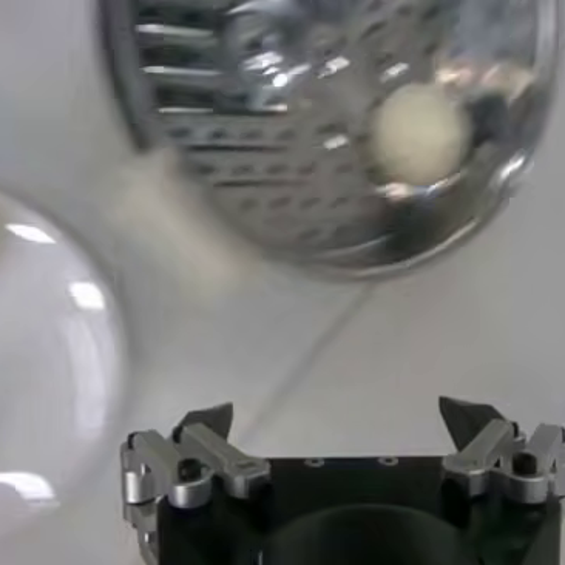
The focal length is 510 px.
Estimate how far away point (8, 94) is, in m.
0.396
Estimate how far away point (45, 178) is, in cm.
41.9
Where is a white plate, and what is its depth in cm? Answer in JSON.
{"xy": [50, 334], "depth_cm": 43.4}
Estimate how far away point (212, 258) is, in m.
0.294
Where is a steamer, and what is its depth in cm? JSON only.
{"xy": [283, 170], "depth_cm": 36.0}
